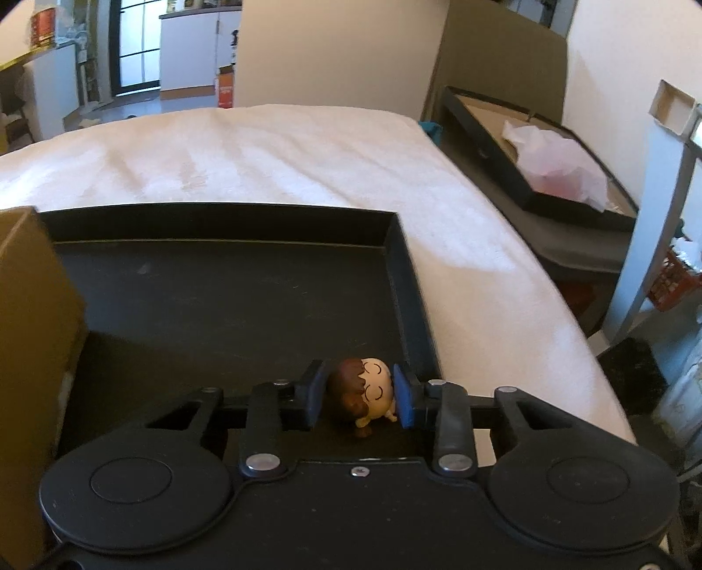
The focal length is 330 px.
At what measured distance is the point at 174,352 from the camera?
0.520 feet

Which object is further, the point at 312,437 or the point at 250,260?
the point at 250,260

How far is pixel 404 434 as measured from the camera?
0.501 feet

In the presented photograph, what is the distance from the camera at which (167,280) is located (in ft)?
0.62

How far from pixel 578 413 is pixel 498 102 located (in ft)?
2.08

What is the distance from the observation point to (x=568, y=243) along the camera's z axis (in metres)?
0.37

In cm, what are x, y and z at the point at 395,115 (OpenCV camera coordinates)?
(6.0, -30.4, 51.7)

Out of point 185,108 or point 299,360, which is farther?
point 185,108

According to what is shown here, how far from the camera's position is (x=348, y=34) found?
1.05 m

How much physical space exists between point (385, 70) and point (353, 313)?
1.41 m

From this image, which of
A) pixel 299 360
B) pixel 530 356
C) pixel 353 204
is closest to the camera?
pixel 299 360

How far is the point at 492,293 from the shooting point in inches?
9.20

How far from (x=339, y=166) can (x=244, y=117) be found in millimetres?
220

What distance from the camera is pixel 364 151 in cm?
38.8

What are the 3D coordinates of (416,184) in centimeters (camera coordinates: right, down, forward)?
(6.1, -11.5, 34.3)

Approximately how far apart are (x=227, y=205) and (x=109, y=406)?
0.15 metres

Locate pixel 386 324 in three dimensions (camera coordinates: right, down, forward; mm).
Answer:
(16, 21, 199)

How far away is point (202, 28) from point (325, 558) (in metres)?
2.66

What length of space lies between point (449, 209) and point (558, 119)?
645 mm

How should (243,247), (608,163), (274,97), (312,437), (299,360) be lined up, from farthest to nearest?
(274,97) → (608,163) → (243,247) → (299,360) → (312,437)

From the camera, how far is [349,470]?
5.5 centimetres

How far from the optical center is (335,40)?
106.3 cm

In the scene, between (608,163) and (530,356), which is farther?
(608,163)
